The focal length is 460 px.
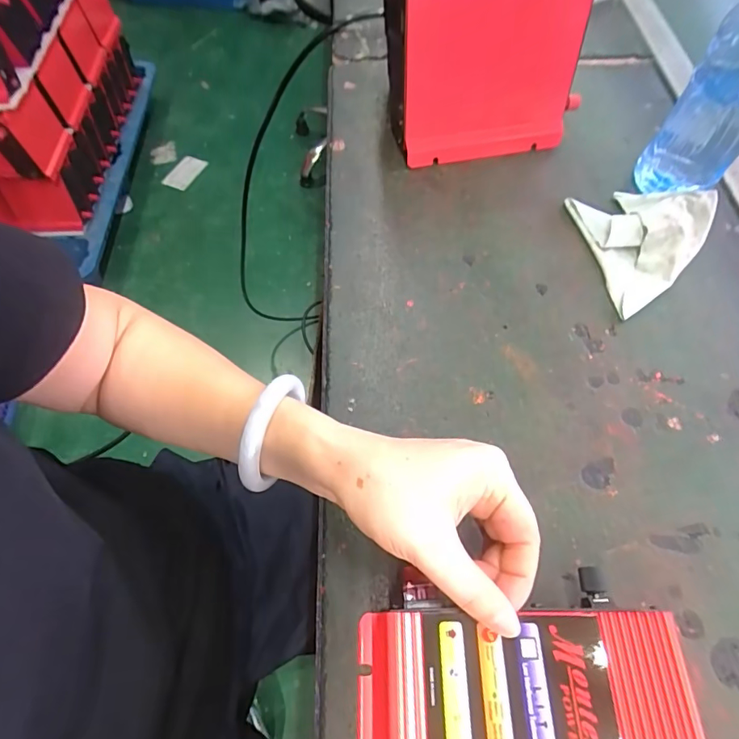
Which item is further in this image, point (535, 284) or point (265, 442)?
point (535, 284)

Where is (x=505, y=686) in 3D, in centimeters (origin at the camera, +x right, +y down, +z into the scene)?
(6.2, 14.4, 21.0)

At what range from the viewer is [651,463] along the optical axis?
1.092 ft

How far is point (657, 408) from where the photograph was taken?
1.152 feet

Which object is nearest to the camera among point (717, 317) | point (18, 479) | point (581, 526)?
point (18, 479)

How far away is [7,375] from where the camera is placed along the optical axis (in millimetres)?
218

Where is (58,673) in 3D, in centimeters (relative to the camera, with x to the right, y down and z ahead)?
(-13.4, 13.1, 19.8)

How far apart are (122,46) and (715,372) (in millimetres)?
1523

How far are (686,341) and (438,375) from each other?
0.205m

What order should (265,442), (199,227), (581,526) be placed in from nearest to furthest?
(265,442) < (581,526) < (199,227)

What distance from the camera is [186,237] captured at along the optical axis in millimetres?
1305

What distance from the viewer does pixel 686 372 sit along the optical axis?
0.363 m

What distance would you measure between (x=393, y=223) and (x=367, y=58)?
0.262 m

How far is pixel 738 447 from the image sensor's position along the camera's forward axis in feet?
1.098

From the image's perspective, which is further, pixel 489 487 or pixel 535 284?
pixel 535 284

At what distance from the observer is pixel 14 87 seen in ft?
2.874

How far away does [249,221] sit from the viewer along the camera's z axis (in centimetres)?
137.2

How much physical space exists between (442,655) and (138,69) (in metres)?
1.654

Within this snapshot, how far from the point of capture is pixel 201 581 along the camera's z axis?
36.1 cm

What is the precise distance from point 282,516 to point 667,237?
43.5 cm

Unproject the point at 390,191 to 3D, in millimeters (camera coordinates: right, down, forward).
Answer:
(21, -178, 462)

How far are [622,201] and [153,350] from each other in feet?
1.424

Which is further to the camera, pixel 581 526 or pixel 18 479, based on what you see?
pixel 581 526
